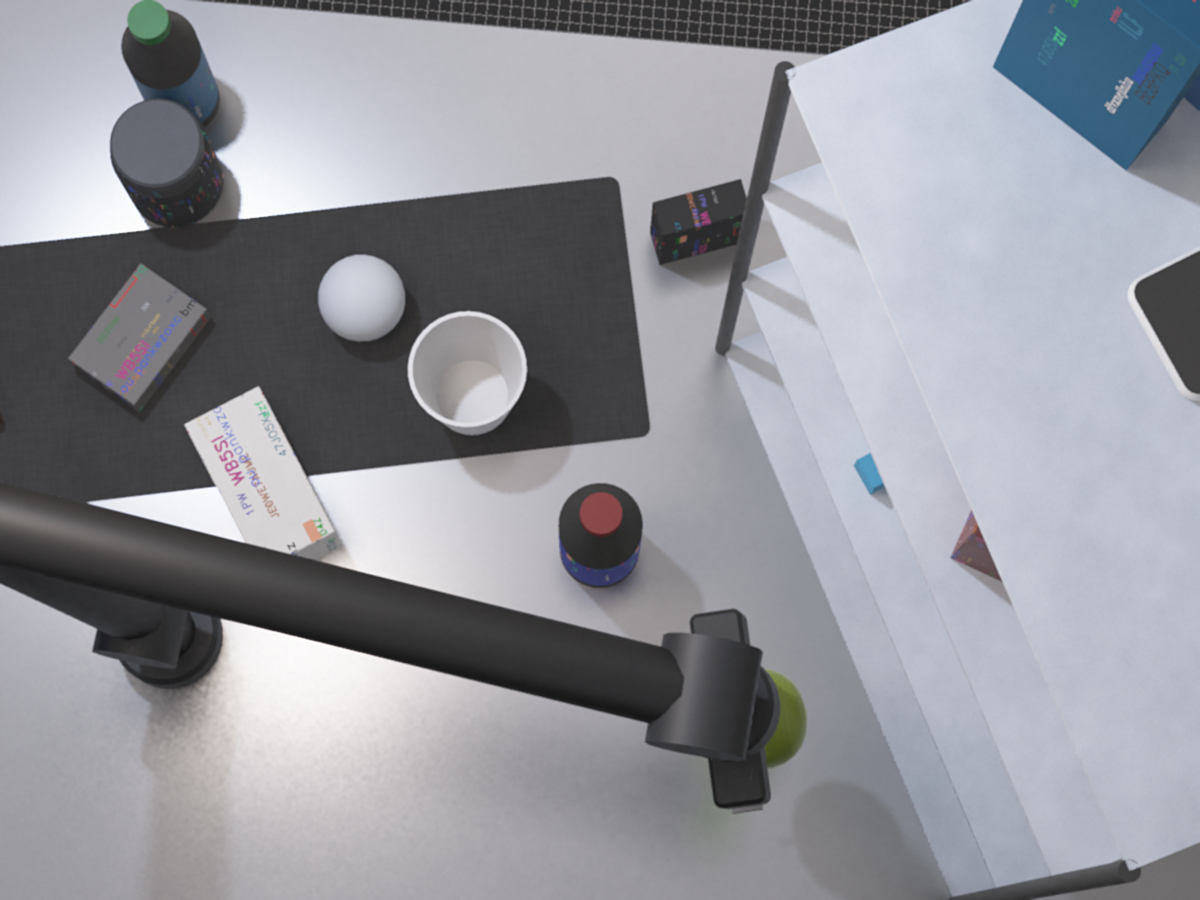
[INFO] the cup located at [467, 371] → the bottle located at [169, 60] length: 0.33 m.
[INFO] sensor-to-pixel [273, 511] distance: 1.95 m.
[INFO] the box located at [697, 221] to pixel [869, 30] dist: 0.83 m.
[INFO] distance camera to the bottle located at [169, 60]: 1.95 m.
[INFO] straight-line distance pixel [247, 556] to pixel [273, 511]: 0.43 m.
[INFO] pixel [40, 779] depth estimate: 1.98 m.
[INFO] distance camera to the box located at [697, 221]: 1.99 m.
